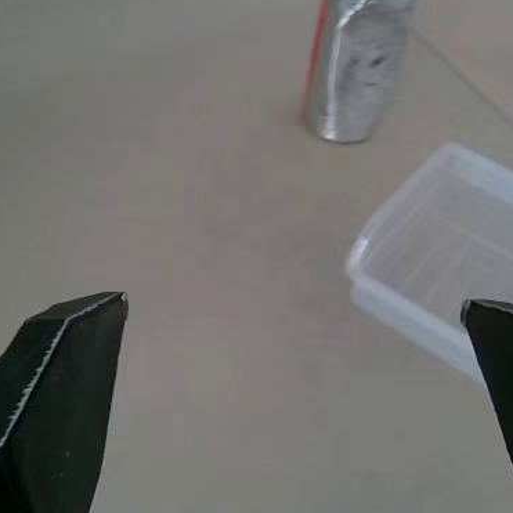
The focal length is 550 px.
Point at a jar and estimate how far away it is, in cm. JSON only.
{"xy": [357, 51], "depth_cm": 32.0}
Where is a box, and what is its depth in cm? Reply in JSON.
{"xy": [490, 259], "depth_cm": 30.5}
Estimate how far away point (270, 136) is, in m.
0.371
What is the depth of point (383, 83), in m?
0.343
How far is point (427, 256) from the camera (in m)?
0.304
